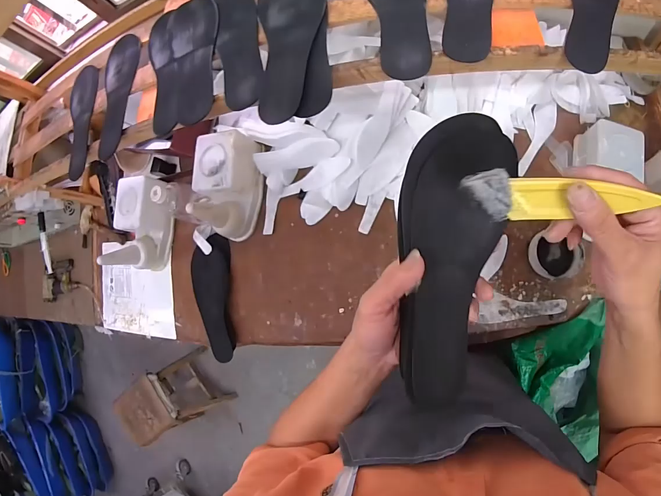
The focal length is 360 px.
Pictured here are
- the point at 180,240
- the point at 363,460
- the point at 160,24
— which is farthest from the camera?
the point at 180,240

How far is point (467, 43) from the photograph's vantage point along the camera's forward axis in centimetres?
29.5

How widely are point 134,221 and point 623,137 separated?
94.9 centimetres

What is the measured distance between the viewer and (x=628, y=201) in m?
0.167

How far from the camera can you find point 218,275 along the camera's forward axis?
0.718 m

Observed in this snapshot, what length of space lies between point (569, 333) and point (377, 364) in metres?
0.479

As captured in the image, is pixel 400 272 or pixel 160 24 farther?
pixel 160 24

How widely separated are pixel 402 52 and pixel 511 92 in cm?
36.6

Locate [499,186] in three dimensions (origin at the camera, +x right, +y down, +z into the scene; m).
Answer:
(0.108, -0.040, 0.211)

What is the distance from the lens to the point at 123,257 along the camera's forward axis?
0.685m

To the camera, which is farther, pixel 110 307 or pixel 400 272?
pixel 110 307

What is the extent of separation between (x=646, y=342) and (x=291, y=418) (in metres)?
0.360

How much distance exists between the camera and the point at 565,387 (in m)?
0.674

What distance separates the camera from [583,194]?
0.176 metres

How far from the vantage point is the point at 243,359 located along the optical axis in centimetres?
153.0

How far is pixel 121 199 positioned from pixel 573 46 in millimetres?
846

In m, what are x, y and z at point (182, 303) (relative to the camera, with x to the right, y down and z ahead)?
(-0.351, 0.129, 0.787)

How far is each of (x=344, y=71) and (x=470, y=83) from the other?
0.336 m

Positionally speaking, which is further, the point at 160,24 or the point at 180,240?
the point at 180,240

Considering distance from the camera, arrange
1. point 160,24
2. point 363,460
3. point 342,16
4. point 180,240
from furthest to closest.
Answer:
point 180,240 > point 160,24 > point 342,16 > point 363,460

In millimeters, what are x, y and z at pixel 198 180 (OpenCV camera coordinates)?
(-257, -124, 653)

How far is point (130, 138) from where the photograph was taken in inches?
17.05

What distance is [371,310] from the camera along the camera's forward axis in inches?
11.20
